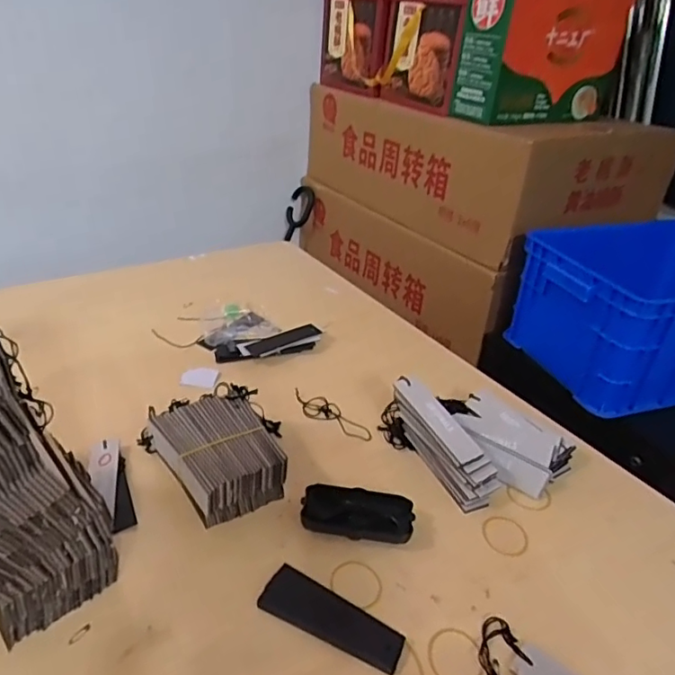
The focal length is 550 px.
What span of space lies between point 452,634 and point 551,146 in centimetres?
97.2

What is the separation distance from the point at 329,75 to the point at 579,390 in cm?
110.4

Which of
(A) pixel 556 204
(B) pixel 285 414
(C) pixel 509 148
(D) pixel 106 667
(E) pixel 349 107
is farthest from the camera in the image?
(E) pixel 349 107

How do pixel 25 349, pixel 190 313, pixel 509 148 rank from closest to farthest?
pixel 25 349, pixel 190 313, pixel 509 148

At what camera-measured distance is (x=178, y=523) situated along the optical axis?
21.78 inches

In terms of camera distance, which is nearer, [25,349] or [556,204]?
[25,349]

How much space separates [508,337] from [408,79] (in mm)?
677

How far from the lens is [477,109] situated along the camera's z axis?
1185 millimetres

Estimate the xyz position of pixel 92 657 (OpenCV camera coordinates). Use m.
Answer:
(-0.198, 0.258, 0.438)

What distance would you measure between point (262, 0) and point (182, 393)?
1293 mm

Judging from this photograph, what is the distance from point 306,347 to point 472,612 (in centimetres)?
43.6

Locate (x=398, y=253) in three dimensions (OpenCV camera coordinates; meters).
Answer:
(0.150, -0.206, 1.371)

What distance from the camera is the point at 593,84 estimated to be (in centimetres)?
134.8

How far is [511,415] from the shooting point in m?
0.689

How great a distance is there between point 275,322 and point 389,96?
795 millimetres

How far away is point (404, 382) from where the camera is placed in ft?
2.173

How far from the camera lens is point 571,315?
96.5 centimetres

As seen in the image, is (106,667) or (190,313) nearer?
(106,667)

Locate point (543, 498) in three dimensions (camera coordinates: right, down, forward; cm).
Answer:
(22.5, 17.6, 61.6)

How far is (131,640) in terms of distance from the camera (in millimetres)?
451

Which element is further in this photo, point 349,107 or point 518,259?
point 349,107

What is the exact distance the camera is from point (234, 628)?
45.8 centimetres

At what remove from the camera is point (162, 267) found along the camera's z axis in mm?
1083
